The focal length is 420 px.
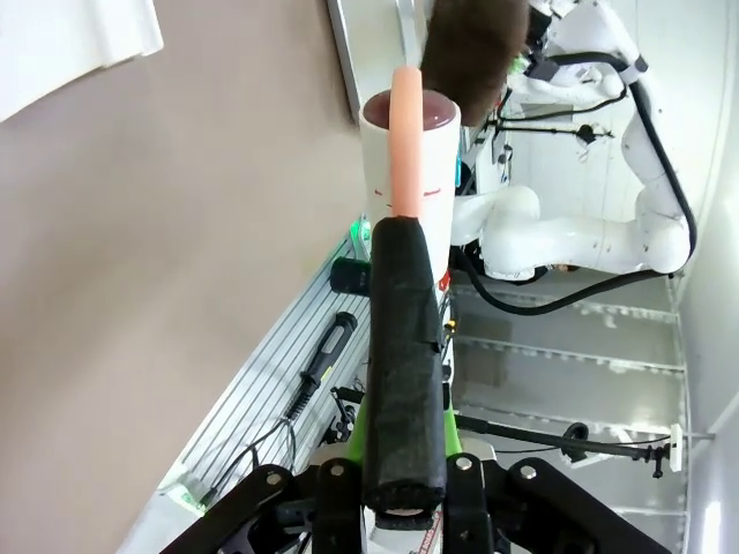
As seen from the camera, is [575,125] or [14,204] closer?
[14,204]

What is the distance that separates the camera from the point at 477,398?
2942 millimetres

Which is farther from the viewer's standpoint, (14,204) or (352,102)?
(352,102)

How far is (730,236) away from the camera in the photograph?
2.356 metres

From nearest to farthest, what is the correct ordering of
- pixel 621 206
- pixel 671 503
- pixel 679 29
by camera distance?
pixel 671 503 → pixel 679 29 → pixel 621 206

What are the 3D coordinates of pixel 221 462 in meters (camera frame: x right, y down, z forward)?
(-0.240, 0.290, 0.610)

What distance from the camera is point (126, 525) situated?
0.300 m

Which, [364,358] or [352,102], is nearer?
[352,102]

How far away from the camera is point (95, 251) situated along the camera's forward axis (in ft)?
0.881

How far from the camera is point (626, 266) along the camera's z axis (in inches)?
29.06

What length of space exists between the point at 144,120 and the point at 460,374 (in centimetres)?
310.3

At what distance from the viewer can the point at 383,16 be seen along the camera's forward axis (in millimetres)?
619

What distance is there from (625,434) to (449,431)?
306.7 centimetres

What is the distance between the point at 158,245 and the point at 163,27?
190 millimetres

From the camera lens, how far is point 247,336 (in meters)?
0.450

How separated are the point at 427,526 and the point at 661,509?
2997 millimetres

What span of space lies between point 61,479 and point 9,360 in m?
0.109

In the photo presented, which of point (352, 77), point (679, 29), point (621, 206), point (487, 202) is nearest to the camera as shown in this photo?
point (352, 77)

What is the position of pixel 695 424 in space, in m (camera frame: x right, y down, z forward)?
(2.454, 1.058, 2.342)

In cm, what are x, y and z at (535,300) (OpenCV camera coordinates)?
(148.2, 15.4, 355.1)

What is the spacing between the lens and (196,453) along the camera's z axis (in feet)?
1.838

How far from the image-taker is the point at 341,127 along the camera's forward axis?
1.853 feet

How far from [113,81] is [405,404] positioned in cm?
31.5
